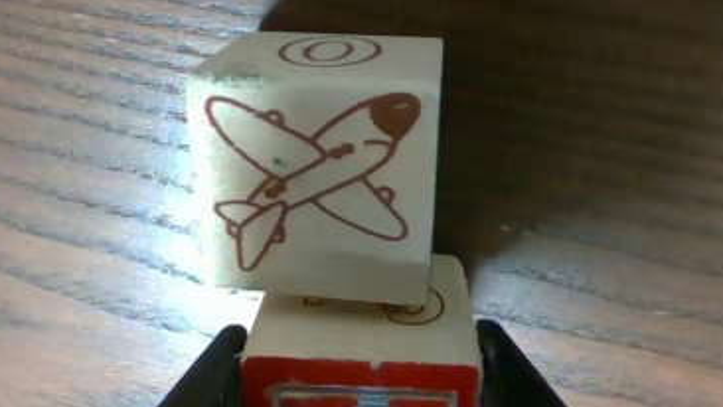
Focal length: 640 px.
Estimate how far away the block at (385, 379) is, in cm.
7.5
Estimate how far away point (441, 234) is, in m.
0.11
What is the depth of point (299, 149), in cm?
7.4
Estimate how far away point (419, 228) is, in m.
0.08
